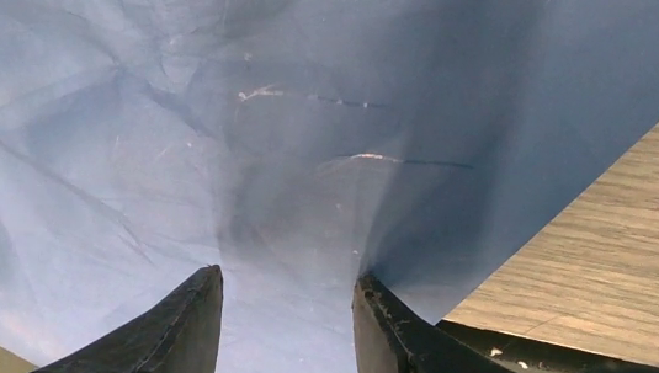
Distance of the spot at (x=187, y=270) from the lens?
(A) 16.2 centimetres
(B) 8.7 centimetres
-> (A)
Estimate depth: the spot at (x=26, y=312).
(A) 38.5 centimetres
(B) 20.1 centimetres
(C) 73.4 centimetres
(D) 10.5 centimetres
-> (B)
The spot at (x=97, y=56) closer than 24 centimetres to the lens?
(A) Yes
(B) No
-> (A)
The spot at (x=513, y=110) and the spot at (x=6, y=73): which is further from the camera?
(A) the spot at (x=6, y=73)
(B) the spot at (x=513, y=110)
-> (A)
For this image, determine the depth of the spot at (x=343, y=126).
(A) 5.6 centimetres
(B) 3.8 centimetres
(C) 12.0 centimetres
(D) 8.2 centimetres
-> (C)
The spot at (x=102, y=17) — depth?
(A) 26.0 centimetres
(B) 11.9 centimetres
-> (B)
